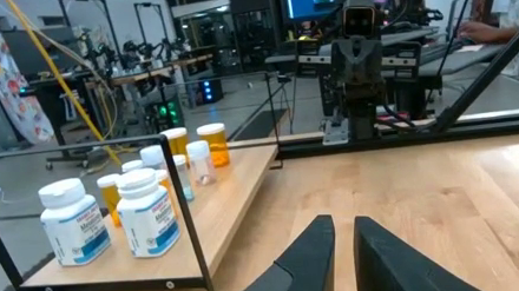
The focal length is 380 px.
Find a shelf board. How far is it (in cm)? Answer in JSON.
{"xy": [116, 272], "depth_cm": 37.3}
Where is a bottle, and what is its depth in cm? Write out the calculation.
Location: (71, 216)
Edge pixels: (56, 181), (88, 262)
Span in pixels = sqrt((88 - 56)**2 + (262 - 181)**2) = 87 px
Physical span ~ 9.0 cm
Distance = focal length * physical span / span in pixels = 380 * 9.0 / 87 = 39.3 cm
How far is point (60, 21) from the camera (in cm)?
471.2
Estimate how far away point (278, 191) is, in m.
0.618
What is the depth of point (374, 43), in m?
0.527
